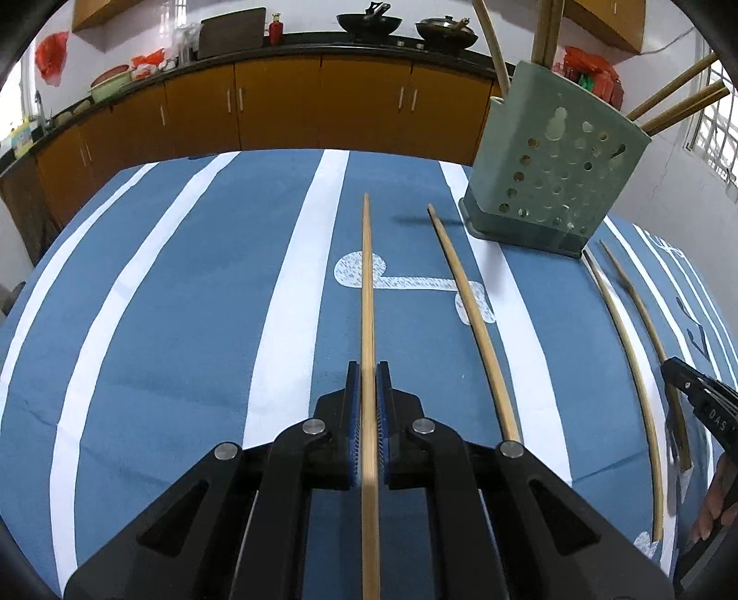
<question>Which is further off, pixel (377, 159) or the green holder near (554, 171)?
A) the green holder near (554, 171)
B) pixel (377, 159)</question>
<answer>B) pixel (377, 159)</answer>
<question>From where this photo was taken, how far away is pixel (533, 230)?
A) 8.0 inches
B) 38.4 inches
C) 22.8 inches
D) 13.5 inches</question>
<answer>A) 8.0 inches</answer>
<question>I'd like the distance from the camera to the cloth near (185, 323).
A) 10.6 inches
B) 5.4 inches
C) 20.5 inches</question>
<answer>B) 5.4 inches</answer>
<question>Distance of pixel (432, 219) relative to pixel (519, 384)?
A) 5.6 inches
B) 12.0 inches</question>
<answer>A) 5.6 inches</answer>
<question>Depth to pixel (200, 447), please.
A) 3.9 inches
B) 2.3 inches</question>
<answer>A) 3.9 inches</answer>
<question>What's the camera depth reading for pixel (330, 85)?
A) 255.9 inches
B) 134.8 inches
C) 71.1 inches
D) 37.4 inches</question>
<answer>D) 37.4 inches</answer>
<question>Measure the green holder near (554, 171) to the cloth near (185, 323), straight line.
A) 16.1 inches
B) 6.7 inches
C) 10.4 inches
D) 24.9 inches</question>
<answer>C) 10.4 inches</answer>
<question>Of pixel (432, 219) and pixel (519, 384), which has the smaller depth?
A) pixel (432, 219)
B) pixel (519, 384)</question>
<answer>B) pixel (519, 384)</answer>
